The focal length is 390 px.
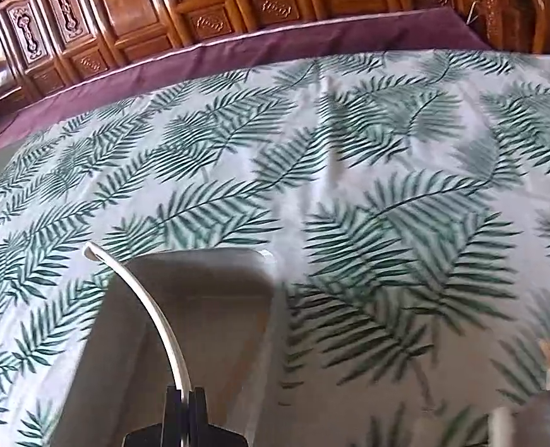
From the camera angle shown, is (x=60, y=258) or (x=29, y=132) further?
(x=29, y=132)

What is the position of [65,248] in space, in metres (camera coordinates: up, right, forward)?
(-0.021, -0.227, 0.381)

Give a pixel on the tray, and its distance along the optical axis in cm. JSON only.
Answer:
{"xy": [206, 266], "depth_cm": 26.4}

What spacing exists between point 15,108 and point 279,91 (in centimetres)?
146.6

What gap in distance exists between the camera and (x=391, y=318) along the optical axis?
0.826 feet

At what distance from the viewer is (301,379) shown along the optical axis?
23.3 cm

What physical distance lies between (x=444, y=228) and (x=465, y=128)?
15.7 cm

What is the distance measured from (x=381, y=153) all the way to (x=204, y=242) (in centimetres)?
19.3

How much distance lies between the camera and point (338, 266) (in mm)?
292

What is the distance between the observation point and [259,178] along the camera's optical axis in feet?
1.263

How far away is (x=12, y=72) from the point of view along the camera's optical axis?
51.40 inches

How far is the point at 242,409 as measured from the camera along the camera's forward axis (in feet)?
0.736

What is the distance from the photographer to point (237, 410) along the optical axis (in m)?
0.224

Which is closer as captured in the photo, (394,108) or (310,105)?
(394,108)

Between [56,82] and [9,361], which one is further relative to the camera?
[56,82]

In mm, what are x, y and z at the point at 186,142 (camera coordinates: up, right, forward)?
(104, -106, 475)

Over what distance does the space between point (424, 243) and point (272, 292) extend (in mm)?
126

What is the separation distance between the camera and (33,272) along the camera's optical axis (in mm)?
374

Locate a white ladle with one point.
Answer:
(152, 314)
